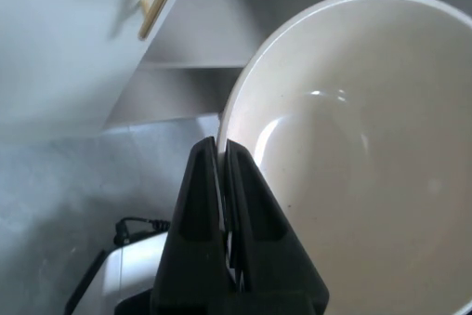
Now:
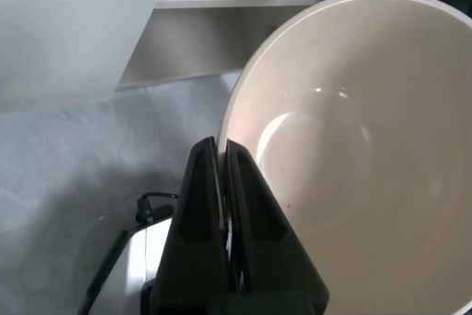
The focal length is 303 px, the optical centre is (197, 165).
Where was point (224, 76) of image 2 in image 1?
[199, 119]
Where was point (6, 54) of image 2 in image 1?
[15, 100]
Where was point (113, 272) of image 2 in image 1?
[89, 290]
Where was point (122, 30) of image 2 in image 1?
[109, 84]
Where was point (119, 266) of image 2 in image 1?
[95, 283]
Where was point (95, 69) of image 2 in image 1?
[85, 112]
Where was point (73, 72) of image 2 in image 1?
[67, 114]
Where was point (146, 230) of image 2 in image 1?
[122, 251]
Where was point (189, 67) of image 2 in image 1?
[167, 111]
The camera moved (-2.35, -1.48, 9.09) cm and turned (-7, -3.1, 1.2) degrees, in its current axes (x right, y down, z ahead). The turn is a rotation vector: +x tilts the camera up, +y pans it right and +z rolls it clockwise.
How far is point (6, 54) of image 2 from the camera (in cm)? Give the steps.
Same point in image 1: (15, 100)
Lens distortion: small
Corrected for the turn = (15, 100) rotated by (7, 3.1, -1.2) degrees = (29, 66)
Disparity in x = 29 - 6 = 23 px
Pixels from centre = 29 - 197 = -168 px
Depth = (focal length * move right - pixels from centre * move ahead) / disparity = (303 * (-2.35) - (-168) * 9.09) / 23 = (-712.05 - (-1527.12)) / 23 = 815.07 / 23 = 35.4 cm
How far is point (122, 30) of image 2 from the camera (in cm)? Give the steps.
Same point in image 1: (109, 84)
Lens distortion: small
Corrected for the turn = (109, 84) rotated by (7, 3.1, -1.2) degrees = (121, 46)
Disparity in y = 46 - 30 = 16 px
Pixels from centre = 46 - 165 = -119 px
Depth = (focal length * move down - pixels from centre * move ahead) / disparity = (303 * (-1.48) - (-119) * 9.09) / 16 = (-448.44 - (-1081.71)) / 16 = 633.27 / 16 = 39.6 cm
